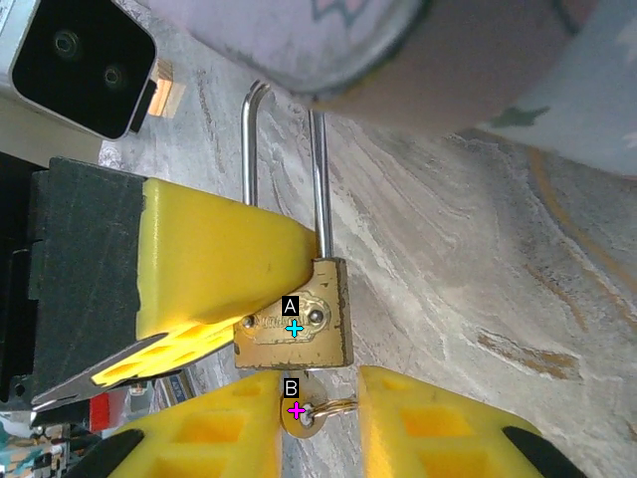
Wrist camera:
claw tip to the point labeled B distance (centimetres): 1
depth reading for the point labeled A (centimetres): 9
